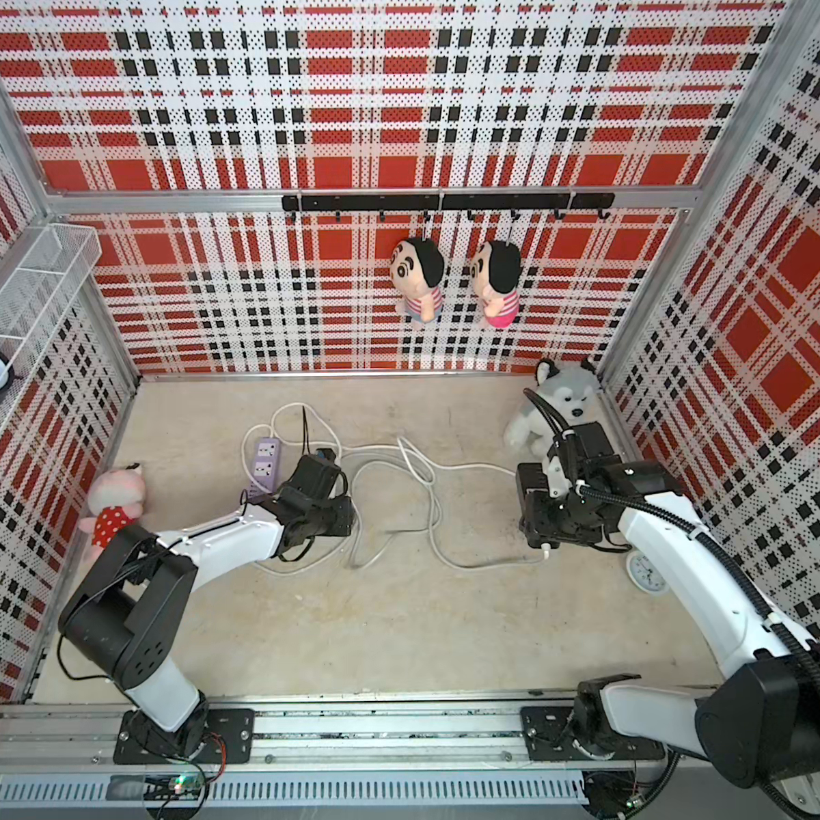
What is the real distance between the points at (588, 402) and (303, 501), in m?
0.597
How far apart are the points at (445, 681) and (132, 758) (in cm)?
48.1
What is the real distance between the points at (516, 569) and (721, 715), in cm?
48.8
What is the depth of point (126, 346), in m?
1.199
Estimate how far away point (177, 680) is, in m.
0.591
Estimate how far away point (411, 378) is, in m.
1.291
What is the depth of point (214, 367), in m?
1.276
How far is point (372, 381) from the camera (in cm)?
128.6
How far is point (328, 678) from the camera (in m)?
0.801
